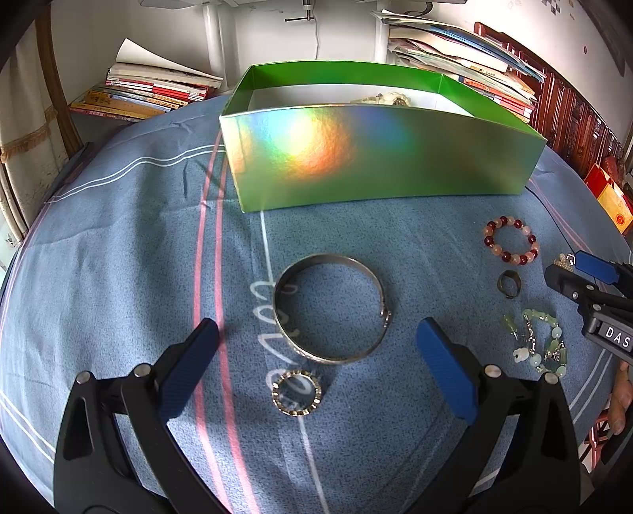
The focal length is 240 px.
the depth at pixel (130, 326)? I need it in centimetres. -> 11.0
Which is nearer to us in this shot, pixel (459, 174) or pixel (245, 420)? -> pixel (245, 420)
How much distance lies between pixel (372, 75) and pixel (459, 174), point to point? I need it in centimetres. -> 20.3
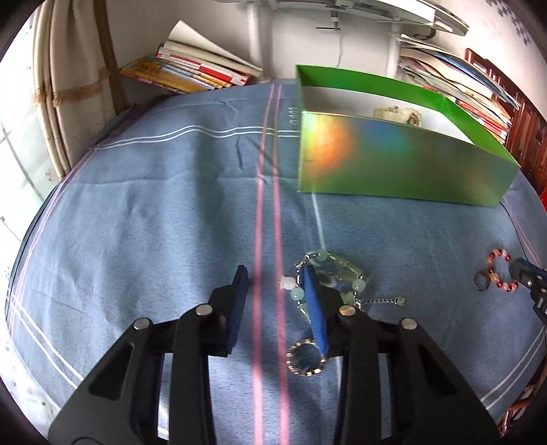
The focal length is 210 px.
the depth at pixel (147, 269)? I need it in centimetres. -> 13.4
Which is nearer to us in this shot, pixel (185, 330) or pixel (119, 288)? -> pixel (185, 330)
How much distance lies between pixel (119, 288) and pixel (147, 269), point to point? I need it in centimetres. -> 3.0
